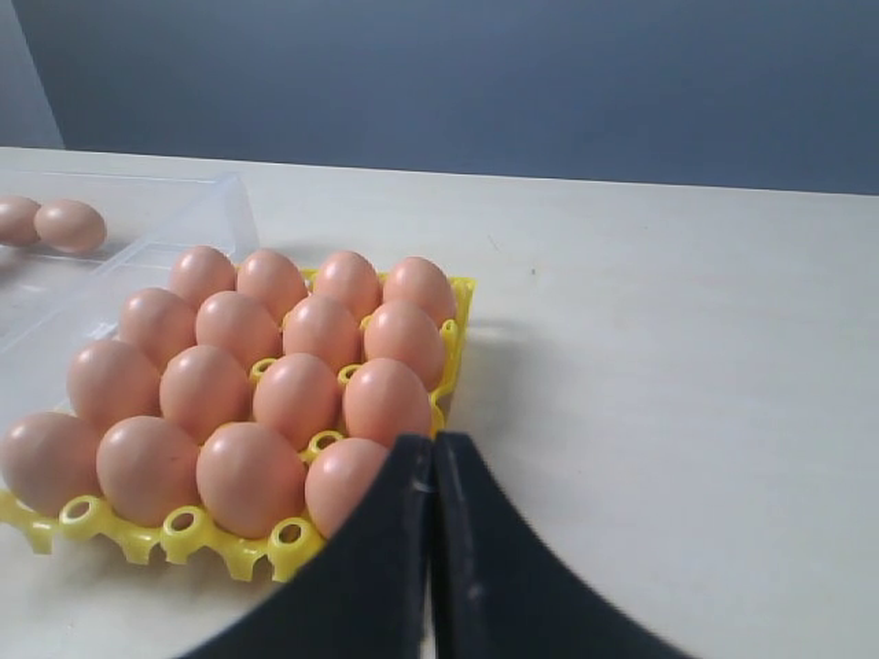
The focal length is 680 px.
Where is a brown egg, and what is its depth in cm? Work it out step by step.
Location: (249, 472)
Edges: (218, 429), (278, 521)
Span in pixels = sqrt((278 - 218)**2 + (521 - 429)**2) = 110 px
Real span ~ 4.4 cm
Distance = focal length * real span / span in pixels = 680 * 4.4 / 110 = 27.2 cm
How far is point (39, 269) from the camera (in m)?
0.528
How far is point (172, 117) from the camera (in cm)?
111.0
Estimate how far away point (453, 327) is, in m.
0.370
